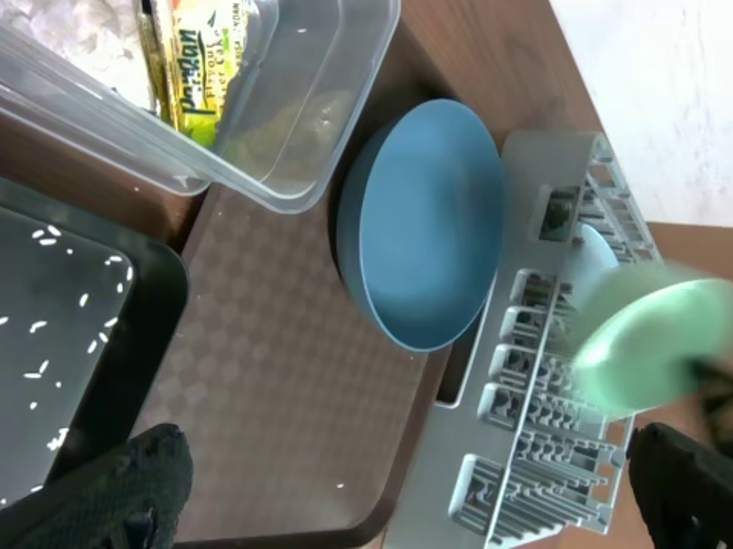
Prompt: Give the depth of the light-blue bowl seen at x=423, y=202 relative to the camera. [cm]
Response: 44.8 cm

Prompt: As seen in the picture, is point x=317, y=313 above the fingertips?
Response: yes

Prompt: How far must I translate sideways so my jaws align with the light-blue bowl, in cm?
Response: right: 1.4 cm

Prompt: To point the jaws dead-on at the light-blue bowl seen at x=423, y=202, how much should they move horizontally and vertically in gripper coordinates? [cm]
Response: right: 1.4 cm and down: 6.6 cm

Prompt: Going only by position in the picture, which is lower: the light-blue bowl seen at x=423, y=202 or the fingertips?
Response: the fingertips

